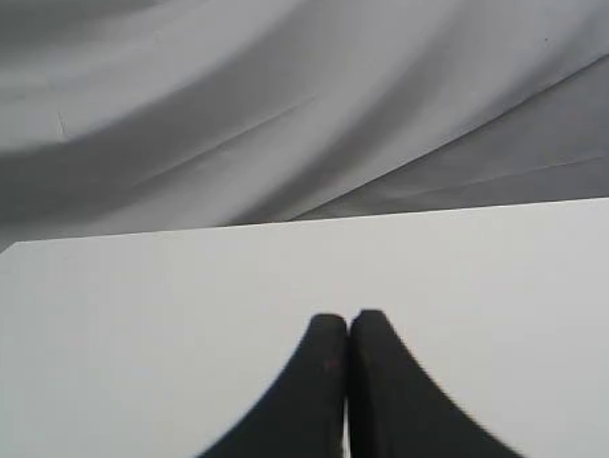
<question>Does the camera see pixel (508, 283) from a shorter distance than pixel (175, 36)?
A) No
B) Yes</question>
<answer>B) Yes</answer>
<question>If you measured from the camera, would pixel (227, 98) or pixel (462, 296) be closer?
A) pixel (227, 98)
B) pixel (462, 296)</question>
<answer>B) pixel (462, 296)</answer>
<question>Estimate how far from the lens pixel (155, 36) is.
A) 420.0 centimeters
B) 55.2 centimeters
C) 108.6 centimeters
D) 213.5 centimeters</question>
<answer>C) 108.6 centimeters</answer>
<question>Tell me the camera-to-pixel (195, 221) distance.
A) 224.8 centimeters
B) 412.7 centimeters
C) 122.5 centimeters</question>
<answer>C) 122.5 centimeters</answer>
